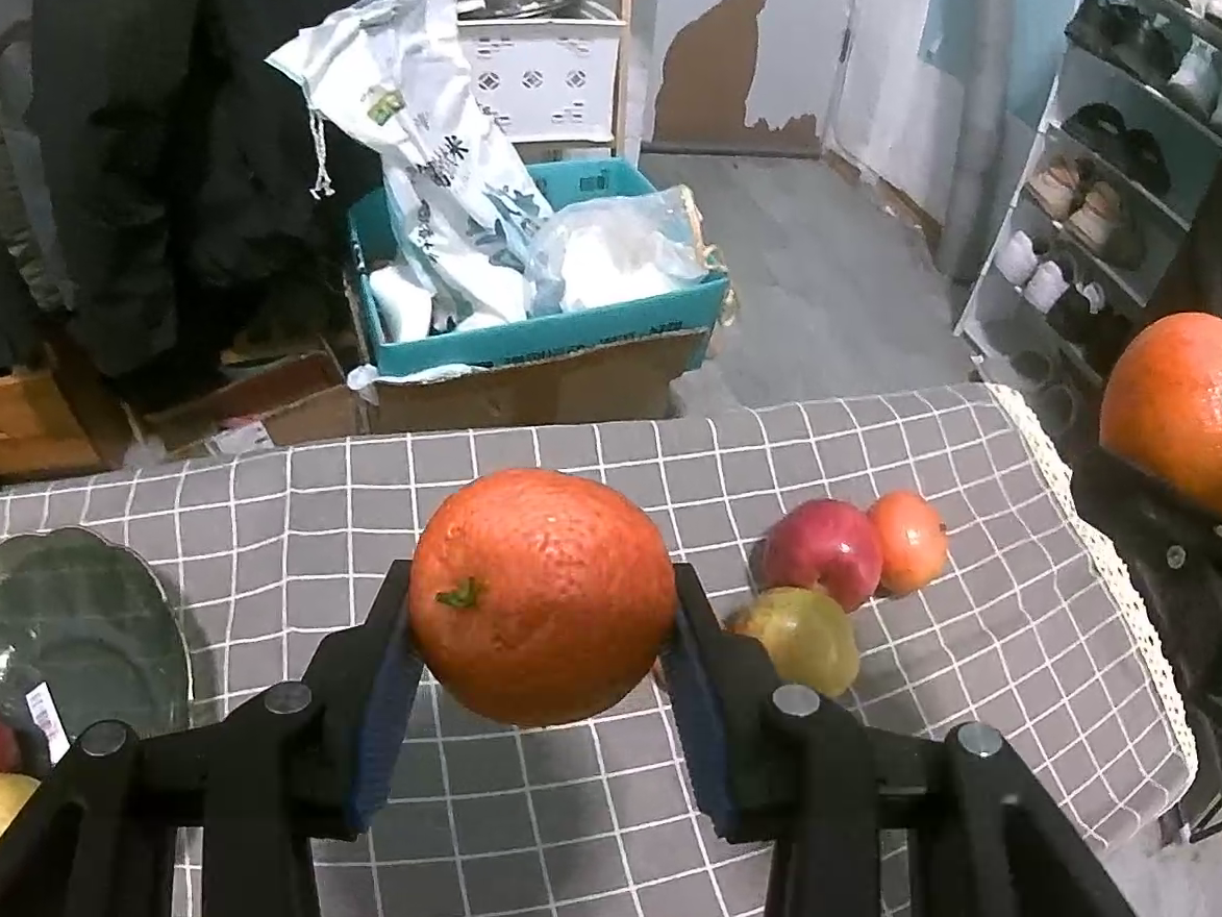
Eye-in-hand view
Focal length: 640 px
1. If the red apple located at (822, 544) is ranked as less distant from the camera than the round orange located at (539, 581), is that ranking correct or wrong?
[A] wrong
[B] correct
[A]
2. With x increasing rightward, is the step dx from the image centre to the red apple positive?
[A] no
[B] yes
[B]
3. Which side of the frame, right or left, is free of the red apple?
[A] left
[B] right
[A]
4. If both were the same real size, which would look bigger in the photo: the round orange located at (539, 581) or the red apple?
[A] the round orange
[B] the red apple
[A]
